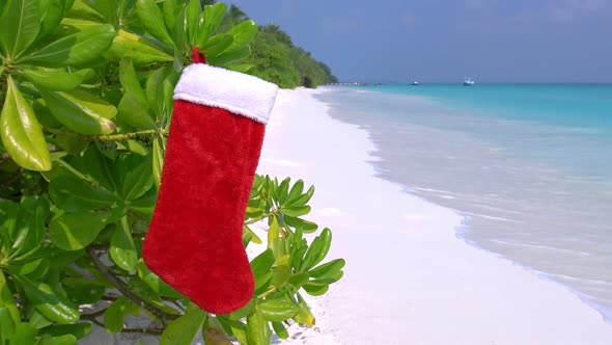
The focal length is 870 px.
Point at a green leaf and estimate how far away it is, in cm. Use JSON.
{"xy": [75, 48], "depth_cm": 134.9}
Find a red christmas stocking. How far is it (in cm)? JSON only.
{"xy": [209, 186], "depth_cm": 144.6}
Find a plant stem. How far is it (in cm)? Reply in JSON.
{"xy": [111, 135], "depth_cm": 154.4}
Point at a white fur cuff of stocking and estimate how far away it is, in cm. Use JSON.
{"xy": [227, 90], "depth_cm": 144.6}
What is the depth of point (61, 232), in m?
1.482
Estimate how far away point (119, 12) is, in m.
1.579
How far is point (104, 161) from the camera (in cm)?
155.7
